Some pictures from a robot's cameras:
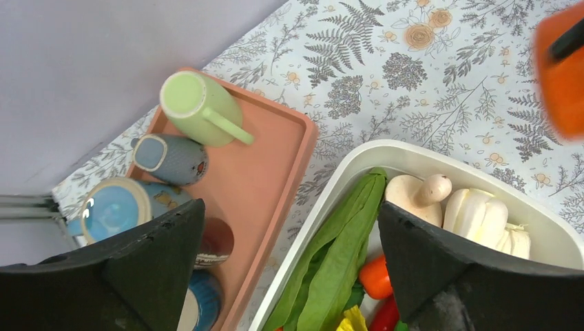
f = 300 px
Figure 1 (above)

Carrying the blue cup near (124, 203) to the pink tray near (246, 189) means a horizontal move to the right in the frame.
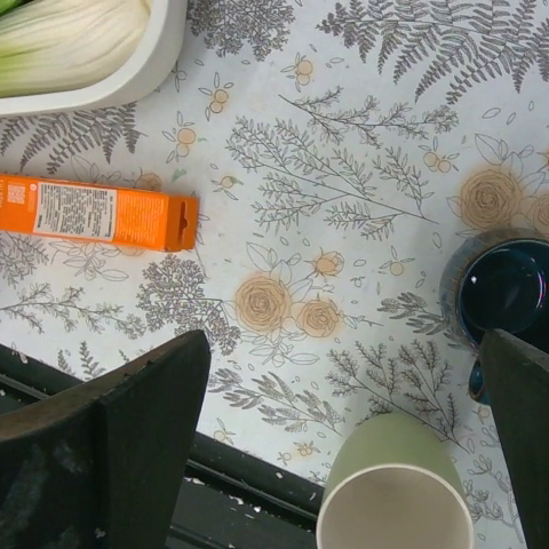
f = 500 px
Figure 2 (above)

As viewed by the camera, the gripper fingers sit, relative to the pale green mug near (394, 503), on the left.
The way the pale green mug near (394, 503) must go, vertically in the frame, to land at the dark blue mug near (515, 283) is up.
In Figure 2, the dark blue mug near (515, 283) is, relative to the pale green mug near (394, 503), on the right.
